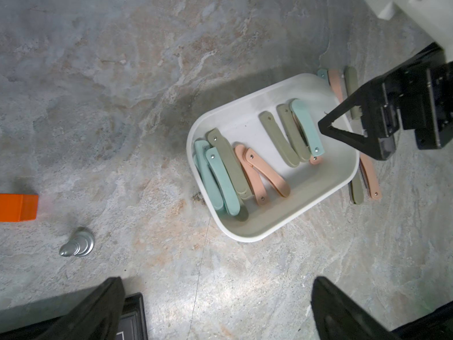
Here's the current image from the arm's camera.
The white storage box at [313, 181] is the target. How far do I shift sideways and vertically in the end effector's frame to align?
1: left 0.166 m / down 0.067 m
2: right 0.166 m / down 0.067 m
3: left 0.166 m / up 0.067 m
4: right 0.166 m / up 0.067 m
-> 2
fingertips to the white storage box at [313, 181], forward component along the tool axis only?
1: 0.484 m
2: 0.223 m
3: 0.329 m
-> 2
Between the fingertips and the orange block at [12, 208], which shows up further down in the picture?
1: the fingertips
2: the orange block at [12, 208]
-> 1
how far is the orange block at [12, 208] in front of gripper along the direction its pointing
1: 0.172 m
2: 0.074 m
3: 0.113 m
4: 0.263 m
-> 3
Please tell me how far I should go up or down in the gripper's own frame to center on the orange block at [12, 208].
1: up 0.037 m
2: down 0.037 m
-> 2
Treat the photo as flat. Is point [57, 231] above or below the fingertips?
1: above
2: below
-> 1
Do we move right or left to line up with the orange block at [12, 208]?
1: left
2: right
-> 1
